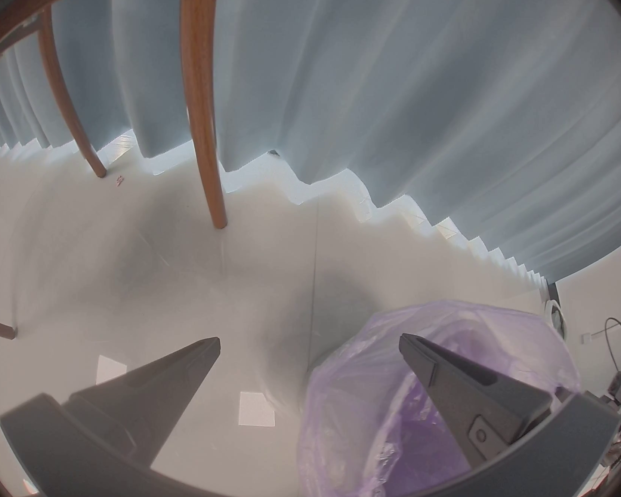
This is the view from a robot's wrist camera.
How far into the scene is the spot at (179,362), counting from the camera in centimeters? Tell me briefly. About 5.7 cm.
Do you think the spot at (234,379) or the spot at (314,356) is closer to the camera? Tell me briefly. The spot at (234,379) is in front.
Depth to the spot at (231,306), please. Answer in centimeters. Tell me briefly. I'd say 30.9 cm.
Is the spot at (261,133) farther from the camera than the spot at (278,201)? no
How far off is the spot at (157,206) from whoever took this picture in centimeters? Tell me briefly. Around 32.6 cm.
